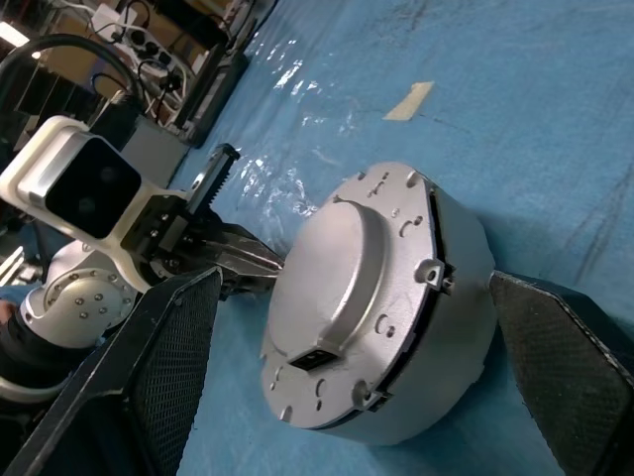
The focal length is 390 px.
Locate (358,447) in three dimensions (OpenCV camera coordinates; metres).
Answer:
(0.017, 0.076, 0.140)

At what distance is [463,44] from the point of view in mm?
200

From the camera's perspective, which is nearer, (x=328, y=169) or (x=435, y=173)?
(x=435, y=173)

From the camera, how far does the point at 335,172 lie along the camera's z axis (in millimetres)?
251

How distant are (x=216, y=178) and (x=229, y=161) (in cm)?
1.2

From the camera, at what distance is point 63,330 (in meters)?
0.267

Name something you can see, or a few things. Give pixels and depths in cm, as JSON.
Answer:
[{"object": "housing", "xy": [457, 298], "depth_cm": 9.5}]

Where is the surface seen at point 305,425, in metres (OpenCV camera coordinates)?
(-0.001, 0.052, 0.107)

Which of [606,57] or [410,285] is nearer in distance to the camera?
[410,285]

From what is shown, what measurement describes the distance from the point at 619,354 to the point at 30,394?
1.188 feet

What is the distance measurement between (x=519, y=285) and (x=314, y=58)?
369 millimetres

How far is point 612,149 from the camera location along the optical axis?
11.6 cm

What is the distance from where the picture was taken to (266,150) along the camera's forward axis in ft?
1.257

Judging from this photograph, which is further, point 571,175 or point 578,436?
point 571,175

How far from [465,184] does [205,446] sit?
0.688 feet

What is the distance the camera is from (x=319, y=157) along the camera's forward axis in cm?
27.9

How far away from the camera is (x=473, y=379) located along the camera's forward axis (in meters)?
0.102

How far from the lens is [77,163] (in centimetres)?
17.4
